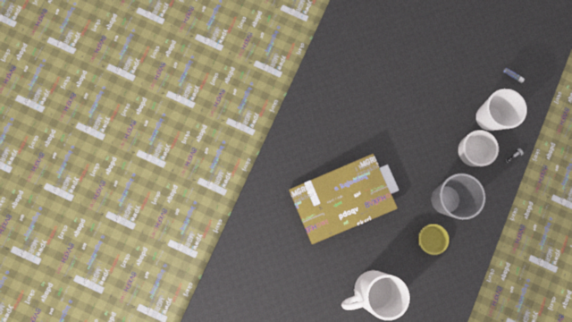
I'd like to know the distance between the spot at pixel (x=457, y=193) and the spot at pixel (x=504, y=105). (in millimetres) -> about 202 millimetres
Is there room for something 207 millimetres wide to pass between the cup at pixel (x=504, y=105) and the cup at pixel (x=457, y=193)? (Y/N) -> N
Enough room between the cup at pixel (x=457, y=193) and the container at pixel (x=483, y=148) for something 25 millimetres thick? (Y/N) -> Y
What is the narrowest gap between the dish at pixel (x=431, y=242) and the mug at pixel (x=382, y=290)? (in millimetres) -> about 85 millimetres
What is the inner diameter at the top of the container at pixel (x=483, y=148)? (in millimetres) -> about 64 millimetres
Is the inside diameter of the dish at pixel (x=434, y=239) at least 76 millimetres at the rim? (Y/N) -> N
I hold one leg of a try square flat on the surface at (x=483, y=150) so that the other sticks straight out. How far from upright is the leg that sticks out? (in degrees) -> about 1 deg
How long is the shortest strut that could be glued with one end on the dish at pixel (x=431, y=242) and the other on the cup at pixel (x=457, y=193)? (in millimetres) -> about 24 millimetres
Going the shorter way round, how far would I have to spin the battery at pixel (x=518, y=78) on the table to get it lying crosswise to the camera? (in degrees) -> about 32 deg
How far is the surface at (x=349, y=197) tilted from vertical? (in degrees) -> about 81 deg
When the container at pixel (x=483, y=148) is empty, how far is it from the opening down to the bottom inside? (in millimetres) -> about 31 millimetres
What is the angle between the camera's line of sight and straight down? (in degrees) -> about 8 deg
